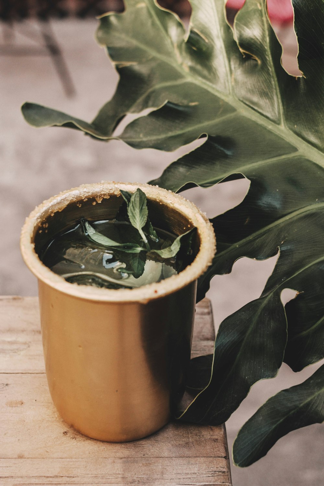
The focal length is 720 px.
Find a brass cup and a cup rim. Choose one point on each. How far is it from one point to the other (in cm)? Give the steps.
Brass cup: at (115, 326), depth ≈ 30.1 cm
Cup rim: at (118, 293), depth ≈ 28.9 cm
Offset across the image ≈ 1.4 cm
Depth offset = 30.1 − 28.9 = 1.2 cm
Straight-line distance = √(offset across the image² + depth offset²) = √(1.4² + 1.2²) = 1.8 cm
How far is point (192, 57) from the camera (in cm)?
38.3
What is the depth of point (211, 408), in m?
0.338
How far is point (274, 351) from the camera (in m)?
0.334
